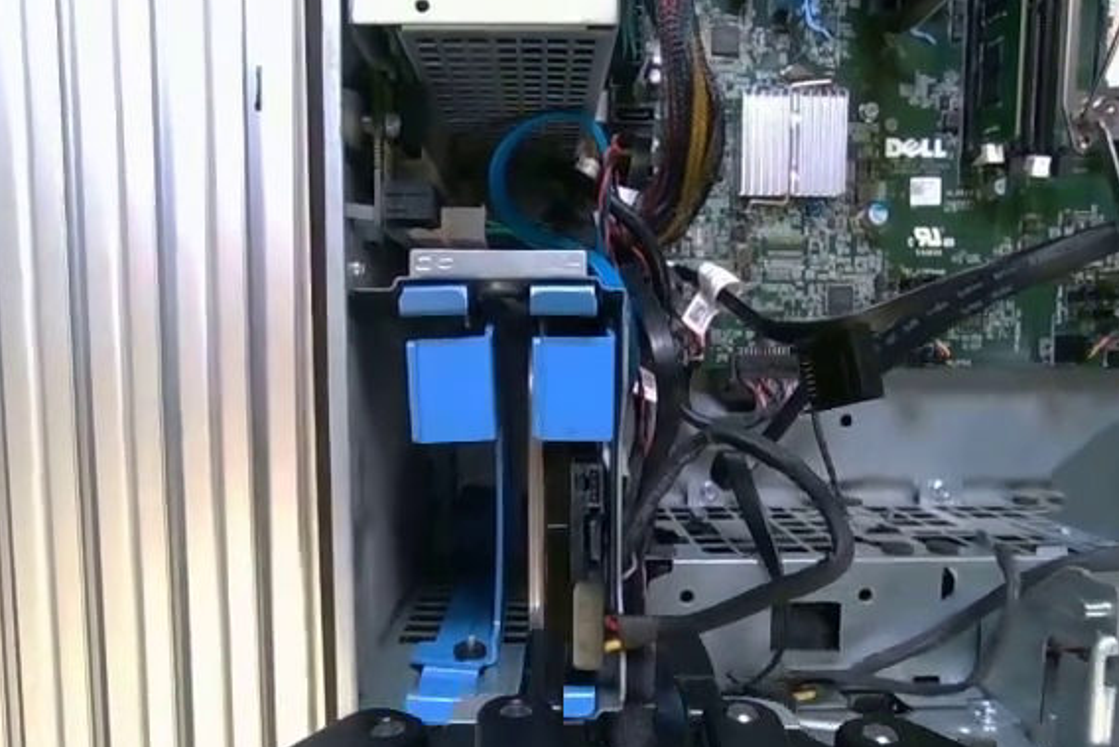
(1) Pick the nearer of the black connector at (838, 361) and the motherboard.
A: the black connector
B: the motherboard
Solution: A
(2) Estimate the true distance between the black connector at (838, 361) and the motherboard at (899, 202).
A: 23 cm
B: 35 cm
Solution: A
